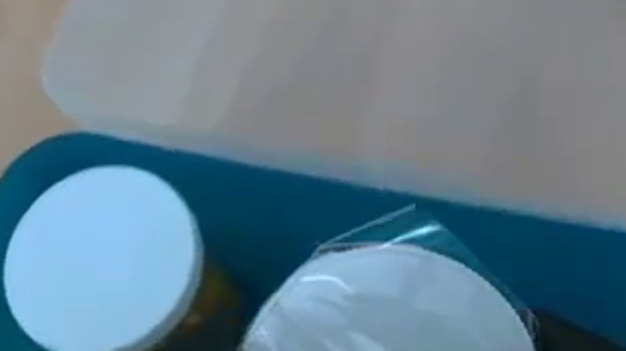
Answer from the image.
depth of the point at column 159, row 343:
0.140 m
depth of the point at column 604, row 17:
0.238 m
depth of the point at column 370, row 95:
0.234 m
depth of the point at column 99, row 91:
0.250 m
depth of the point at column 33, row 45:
0.264 m
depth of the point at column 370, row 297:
0.095 m
